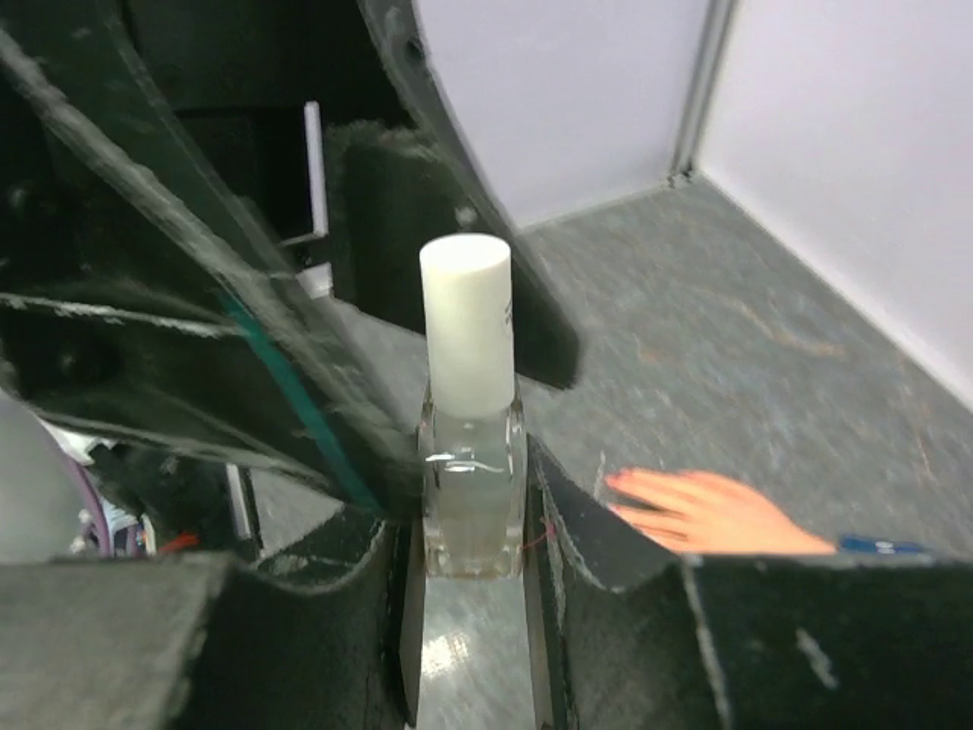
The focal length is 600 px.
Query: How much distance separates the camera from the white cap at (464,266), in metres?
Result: Roughly 0.095 metres from the viewpoint.
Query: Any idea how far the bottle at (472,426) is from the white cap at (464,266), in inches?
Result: It comes to 1.2 inches.
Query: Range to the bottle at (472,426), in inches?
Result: 4.3 inches, roughly.
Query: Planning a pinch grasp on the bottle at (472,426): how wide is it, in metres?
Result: Just about 0.019 metres.
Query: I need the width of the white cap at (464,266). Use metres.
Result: Approximately 0.015 metres.
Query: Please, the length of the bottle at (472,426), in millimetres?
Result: I make the bottle at (472,426) about 66 millimetres.
